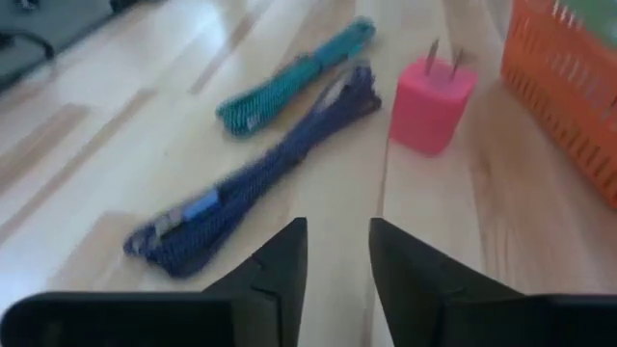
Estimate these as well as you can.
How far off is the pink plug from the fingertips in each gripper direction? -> right 5.1 cm; up 3.4 cm; forward 6.5 cm
